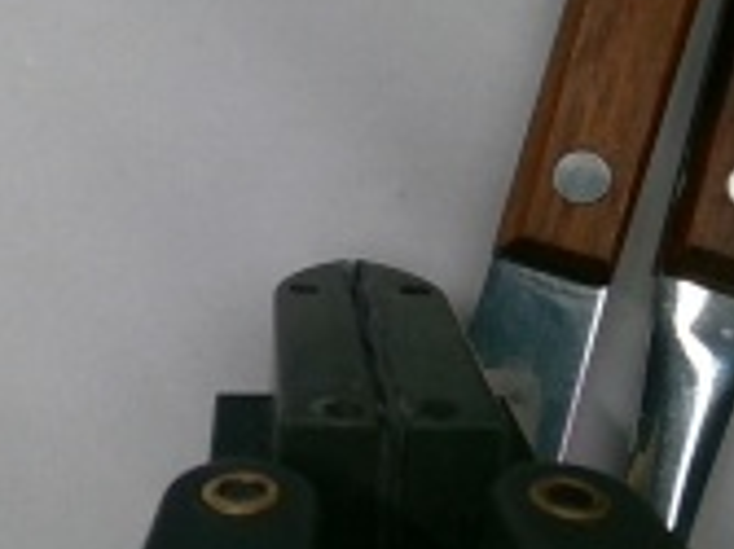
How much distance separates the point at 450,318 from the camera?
0.087m

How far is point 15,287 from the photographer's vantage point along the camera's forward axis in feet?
0.371

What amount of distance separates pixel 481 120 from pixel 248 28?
3.1 centimetres

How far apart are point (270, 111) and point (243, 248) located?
0.018 metres

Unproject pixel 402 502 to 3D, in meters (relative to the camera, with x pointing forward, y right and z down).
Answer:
(0.073, 0.002, 0.017)

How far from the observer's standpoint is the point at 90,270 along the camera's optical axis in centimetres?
11.4

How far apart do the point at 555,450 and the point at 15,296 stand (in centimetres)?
6.5

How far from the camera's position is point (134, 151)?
117mm

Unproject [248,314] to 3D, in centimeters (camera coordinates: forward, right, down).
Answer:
(11.3, -1.4, 0.5)

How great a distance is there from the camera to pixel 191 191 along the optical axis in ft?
0.380

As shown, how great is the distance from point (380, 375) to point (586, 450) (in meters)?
0.039

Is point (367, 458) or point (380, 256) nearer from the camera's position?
point (367, 458)

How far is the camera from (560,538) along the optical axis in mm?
65

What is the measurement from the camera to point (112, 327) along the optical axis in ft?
0.369

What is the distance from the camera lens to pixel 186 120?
118 mm

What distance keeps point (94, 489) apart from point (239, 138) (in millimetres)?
46

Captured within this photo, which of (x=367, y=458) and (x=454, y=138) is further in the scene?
(x=454, y=138)

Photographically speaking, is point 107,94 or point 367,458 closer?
point 367,458

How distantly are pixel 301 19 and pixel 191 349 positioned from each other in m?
0.044

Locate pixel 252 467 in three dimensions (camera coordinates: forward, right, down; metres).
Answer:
(0.070, -0.009, 0.014)

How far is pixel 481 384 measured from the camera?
78 millimetres
